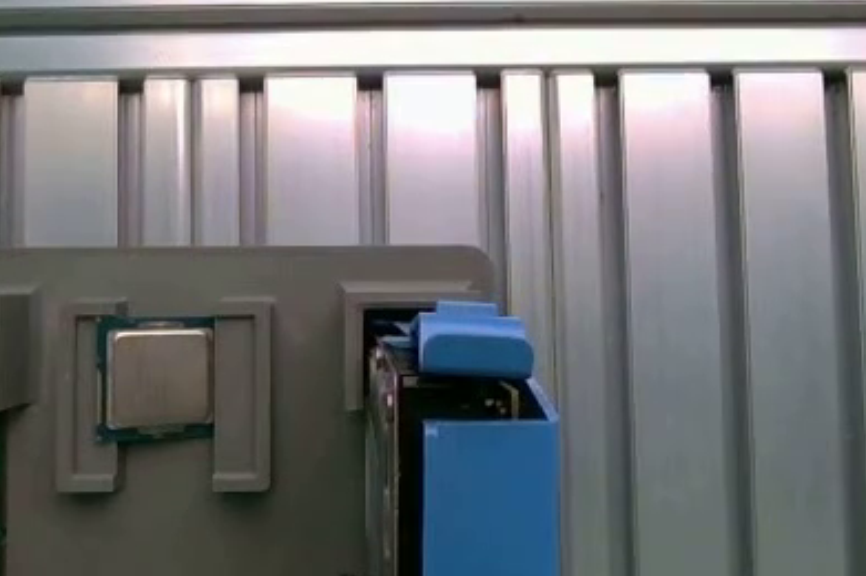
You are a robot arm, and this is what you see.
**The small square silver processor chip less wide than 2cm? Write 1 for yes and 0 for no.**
0

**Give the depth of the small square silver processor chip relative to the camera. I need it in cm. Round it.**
It's roughly 26cm from the lens.

